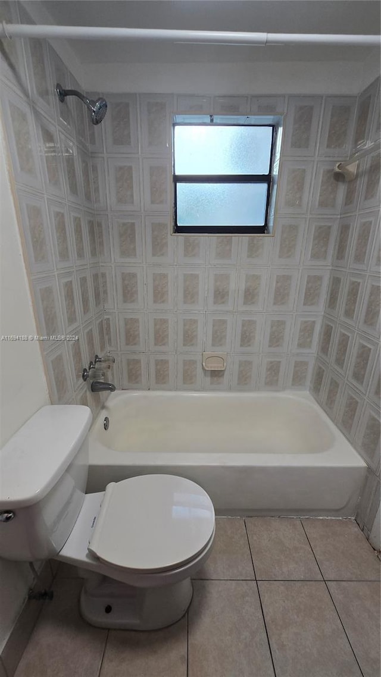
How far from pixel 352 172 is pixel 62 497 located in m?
1.85

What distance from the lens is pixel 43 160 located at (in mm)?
989

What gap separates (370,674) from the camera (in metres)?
0.86

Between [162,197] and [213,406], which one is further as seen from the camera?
[213,406]

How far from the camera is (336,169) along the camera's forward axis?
1.45 metres

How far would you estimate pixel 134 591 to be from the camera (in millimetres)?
987

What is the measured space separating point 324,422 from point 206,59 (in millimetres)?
1934

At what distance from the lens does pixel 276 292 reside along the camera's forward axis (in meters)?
1.68

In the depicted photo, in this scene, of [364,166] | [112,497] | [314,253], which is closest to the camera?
[112,497]

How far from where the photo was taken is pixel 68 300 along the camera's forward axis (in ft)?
3.91

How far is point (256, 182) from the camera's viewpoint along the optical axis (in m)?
1.57

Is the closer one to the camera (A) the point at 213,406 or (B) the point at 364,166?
(B) the point at 364,166

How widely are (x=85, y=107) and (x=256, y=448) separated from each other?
6.91 ft

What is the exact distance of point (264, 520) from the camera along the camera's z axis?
134 centimetres

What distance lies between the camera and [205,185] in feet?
5.18

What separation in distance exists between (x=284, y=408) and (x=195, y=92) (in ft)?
6.07

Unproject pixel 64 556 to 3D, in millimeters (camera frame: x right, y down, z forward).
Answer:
(-386, 668, 837)

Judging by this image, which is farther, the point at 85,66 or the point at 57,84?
the point at 85,66

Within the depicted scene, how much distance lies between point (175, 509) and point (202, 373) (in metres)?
0.96

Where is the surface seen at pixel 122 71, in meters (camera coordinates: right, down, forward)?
(-0.33, -1.30, 1.32)

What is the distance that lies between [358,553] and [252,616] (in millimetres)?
560

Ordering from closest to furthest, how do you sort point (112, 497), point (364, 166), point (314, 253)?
point (112, 497) → point (364, 166) → point (314, 253)

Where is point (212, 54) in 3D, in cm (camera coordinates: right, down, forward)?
(10, -130, 125)
